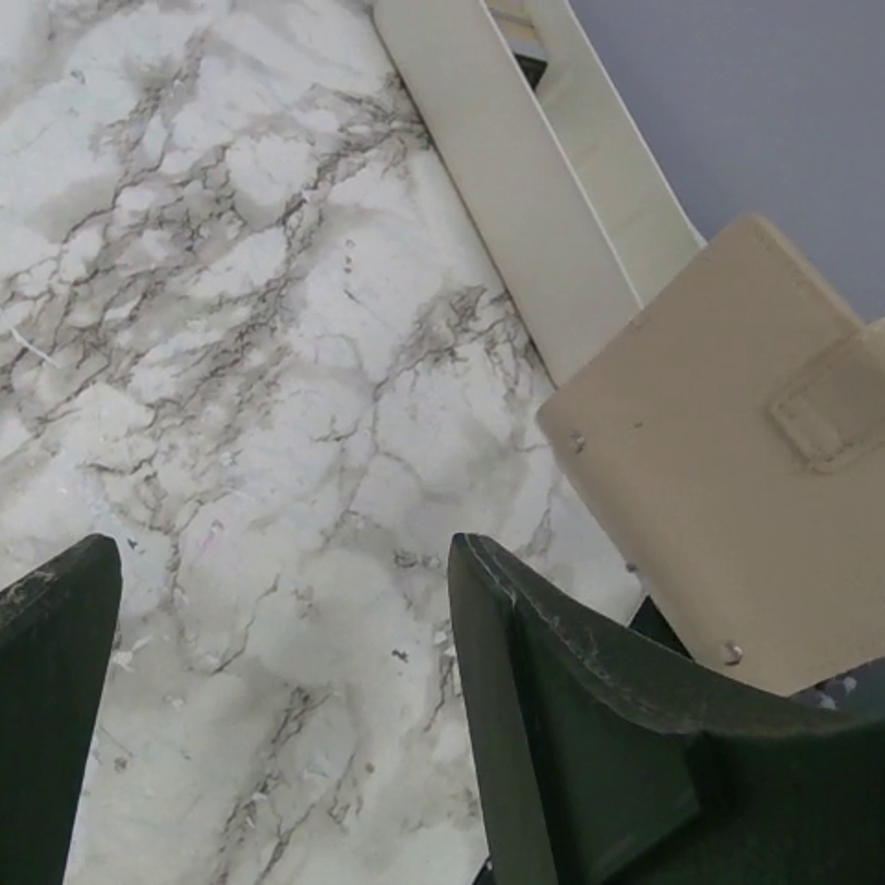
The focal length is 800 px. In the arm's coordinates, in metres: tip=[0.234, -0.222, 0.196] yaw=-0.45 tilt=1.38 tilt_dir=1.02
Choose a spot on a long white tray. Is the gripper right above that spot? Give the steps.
Long white tray: at (542, 166)
Where the gripper would land: (61, 707)
Offset right in the picture ≈ 0.214 m
Offset up in the picture ≈ 0.313 m
Picture right, in the arm's axes = (cos(yaw), sin(yaw)) = (cos(-0.45), sin(-0.45)) = (0.900, -0.435)
Picture up, in the arm's axes = (-sin(yaw), cos(yaw)) = (0.435, 0.900)
Move = offset right × picture right + offset up × picture up = 0.214 × (0.900, -0.435) + 0.313 × (0.435, 0.900) = (0.329, 0.189) m
Target = tip + move = (0.234, -0.222) + (0.329, 0.189) = (0.563, -0.033) m
Length of the move = √(0.329² + 0.189²) = 0.379 m
Lined up (within 0.02 m)? 0.379 ≥ 0.02, so no
